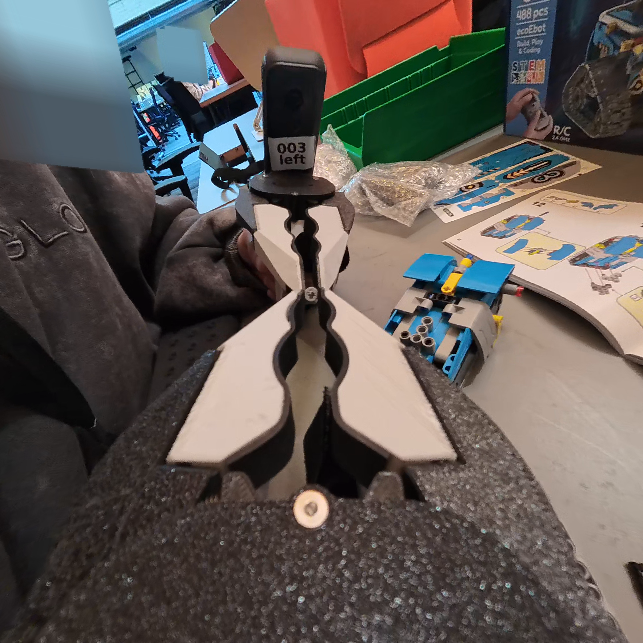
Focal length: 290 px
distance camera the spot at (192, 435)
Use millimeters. 67 millimeters
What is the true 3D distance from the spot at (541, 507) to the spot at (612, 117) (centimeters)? 45.1 centimeters
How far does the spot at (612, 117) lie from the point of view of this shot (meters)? 0.319 meters
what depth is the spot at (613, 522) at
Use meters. 0.144 meters
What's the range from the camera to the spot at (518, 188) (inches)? 13.7 inches
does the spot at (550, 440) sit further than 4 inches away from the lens yes
